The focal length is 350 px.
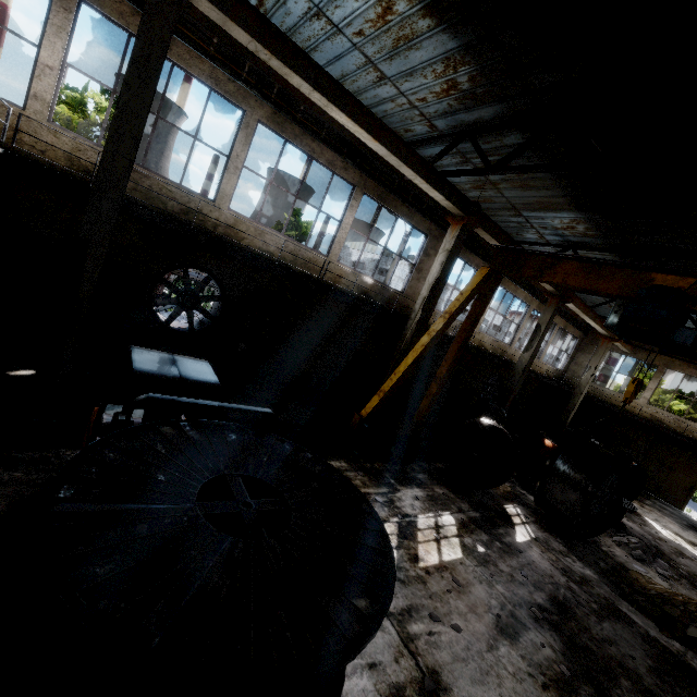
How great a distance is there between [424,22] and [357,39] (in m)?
1.86

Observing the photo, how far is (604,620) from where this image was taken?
23.4 feet

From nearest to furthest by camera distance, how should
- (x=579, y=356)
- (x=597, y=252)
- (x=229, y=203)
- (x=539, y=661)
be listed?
(x=539, y=661)
(x=229, y=203)
(x=597, y=252)
(x=579, y=356)

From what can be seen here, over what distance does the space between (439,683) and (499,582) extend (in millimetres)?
3135

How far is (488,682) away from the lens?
473 cm

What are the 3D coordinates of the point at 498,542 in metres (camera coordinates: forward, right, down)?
(8.39, 3.61, 4.68)

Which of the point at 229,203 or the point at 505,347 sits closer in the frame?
the point at 229,203

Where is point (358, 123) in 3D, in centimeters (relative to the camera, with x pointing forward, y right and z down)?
(826, 25, -533)

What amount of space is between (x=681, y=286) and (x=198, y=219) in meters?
11.6

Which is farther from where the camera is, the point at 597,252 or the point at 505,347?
the point at 505,347

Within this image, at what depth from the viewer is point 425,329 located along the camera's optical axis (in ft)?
39.2

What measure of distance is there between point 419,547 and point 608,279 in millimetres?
7331

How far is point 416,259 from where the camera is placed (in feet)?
48.6

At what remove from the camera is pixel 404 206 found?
44.1ft

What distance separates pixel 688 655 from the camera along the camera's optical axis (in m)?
7.16

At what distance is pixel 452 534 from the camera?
7.94 m

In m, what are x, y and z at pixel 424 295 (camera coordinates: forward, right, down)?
(11.72, 2.55, -1.78)

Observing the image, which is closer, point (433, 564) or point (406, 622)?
point (406, 622)

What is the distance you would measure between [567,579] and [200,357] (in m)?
10.6

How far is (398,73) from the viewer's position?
8.69 metres

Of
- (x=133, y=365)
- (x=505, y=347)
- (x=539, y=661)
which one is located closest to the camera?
(x=133, y=365)

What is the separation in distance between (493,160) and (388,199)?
3.73 m

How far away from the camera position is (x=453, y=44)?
7.19 metres
